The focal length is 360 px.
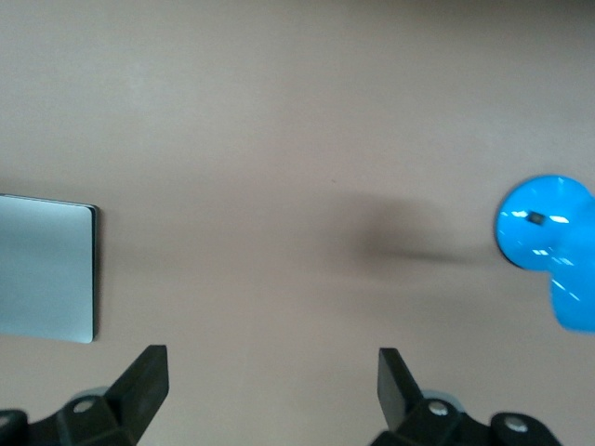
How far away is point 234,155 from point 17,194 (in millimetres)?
317

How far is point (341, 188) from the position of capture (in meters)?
0.507

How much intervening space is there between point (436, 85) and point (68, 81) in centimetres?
49.5

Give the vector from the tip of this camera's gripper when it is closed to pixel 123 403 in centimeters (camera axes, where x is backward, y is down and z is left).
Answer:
(5.1, -0.3, 4.5)

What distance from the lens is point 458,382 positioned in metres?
0.565

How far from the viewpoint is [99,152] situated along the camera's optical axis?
1.629 feet

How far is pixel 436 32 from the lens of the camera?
18.51 inches

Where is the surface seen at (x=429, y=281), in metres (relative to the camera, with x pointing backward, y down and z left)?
(-0.533, 0.084, -0.192)

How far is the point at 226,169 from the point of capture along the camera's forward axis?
50.2 centimetres

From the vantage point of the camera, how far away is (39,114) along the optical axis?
19.16 inches

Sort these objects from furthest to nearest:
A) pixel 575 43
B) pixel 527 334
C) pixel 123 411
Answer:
pixel 527 334
pixel 575 43
pixel 123 411

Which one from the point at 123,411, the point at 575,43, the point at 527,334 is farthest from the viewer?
the point at 527,334

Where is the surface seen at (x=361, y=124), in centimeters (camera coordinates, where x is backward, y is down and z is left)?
(-49.1, -13.6, -8.4)

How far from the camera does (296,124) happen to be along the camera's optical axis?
0.491 metres

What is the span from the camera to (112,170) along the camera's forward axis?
1.644 feet

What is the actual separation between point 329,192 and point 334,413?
1.160 feet

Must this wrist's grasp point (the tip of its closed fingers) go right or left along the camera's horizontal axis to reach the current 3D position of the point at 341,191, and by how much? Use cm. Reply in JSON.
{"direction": "right", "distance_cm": 7.0}

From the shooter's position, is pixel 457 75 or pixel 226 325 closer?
pixel 457 75

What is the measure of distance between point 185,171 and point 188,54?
0.507 feet

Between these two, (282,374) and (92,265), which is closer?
(92,265)

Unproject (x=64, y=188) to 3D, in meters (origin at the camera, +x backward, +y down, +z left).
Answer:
(-0.505, -0.051, 0.333)

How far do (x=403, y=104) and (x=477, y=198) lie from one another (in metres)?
0.171

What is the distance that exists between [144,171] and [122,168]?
31 millimetres

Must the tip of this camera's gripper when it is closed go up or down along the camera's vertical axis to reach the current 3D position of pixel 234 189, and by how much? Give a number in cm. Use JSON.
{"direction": "up", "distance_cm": 11.0}

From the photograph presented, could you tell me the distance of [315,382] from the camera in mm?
563

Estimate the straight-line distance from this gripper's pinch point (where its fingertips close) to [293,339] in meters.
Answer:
0.403
